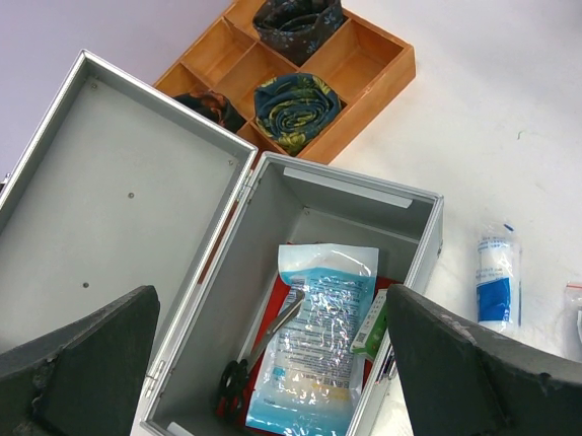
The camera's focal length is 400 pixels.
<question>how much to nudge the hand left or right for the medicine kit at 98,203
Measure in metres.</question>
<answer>0.148 meters to the left</answer>
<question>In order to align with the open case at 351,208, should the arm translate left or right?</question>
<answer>right</answer>
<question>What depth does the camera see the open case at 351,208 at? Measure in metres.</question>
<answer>0.380 meters</answer>
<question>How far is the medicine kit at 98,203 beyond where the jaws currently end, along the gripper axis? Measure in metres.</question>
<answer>0.163 meters</answer>
